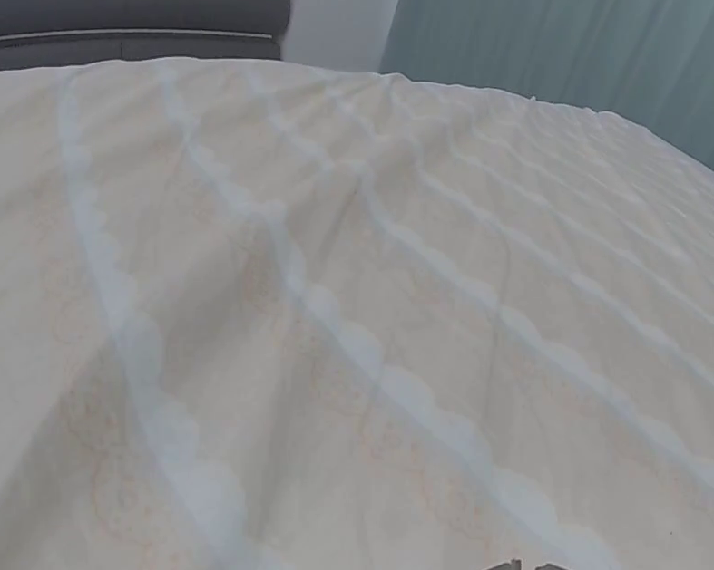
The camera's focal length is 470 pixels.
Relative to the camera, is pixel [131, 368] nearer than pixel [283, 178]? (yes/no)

Yes

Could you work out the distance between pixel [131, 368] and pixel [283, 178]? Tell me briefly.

Straight line: 154 mm.

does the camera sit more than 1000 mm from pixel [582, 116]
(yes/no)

No

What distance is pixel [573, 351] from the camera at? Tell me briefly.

201 mm from the camera.

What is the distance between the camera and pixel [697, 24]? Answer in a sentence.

Its depth is about 997 mm.

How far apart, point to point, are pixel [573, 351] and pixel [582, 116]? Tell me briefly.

roughly 717 mm

